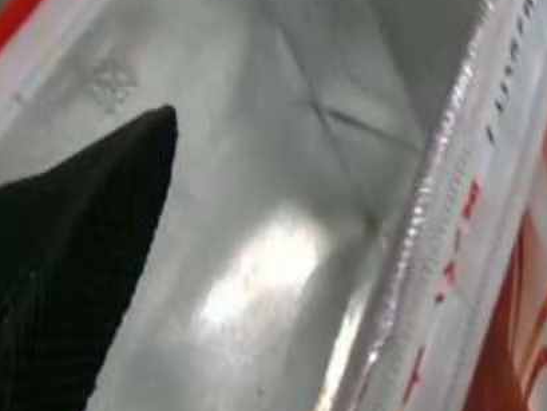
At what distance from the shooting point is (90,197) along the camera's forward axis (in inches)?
3.91

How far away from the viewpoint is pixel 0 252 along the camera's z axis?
0.092m

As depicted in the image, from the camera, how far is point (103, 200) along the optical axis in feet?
0.335

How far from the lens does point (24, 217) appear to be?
97 millimetres

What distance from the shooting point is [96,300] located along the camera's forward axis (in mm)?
102

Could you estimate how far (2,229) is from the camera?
0.313 feet

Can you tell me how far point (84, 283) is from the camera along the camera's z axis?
9.9 centimetres

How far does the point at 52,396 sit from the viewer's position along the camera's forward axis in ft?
0.303
